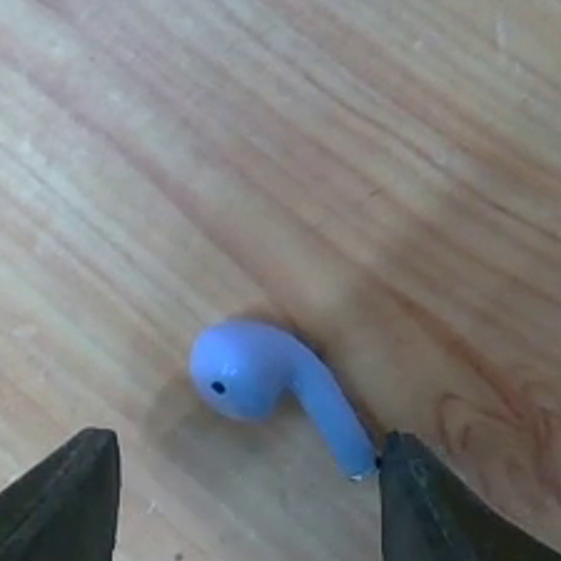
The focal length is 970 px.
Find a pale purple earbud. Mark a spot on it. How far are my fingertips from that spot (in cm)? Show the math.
Where the fingertips would meet: at (247, 458), depth ~ 14.9 cm
Pale purple earbud: at (250, 362), depth ~ 14.7 cm
Ahead = object depth - fingertip depth = 14.7 - 14.9 = -0.2 cm
Right of the fingertips ~ 0.1 cm
Down from the fingertips ~ -1.5 cm
Distance = sqrt(ahead**2 + right**2 + down**2) = sqrt((-0.2)**2 + 0.1**2 + (-1.5)**2) = 1.5 cm
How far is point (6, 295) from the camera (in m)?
0.158
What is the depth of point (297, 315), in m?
0.147
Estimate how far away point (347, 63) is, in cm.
13.2
